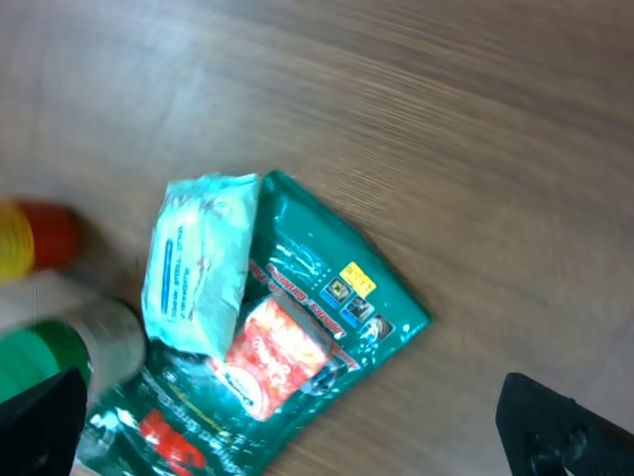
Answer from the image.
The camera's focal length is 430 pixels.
- Tell me the distance between the camera and the surface at (x=214, y=447). Measure in millimetres. No need to be exact.
- 313 millimetres
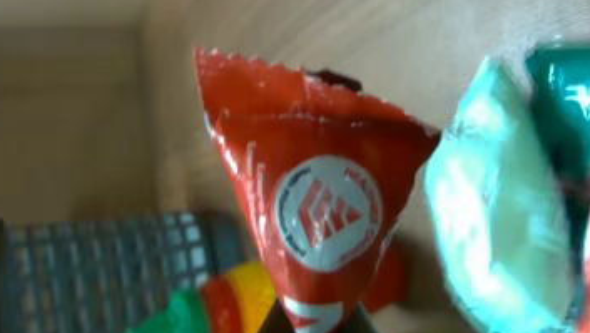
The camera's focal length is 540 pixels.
- Tell me the distance between the camera and the surface at (x=0, y=181). Measure in millimetres. No need to be exact.
- 953 millimetres
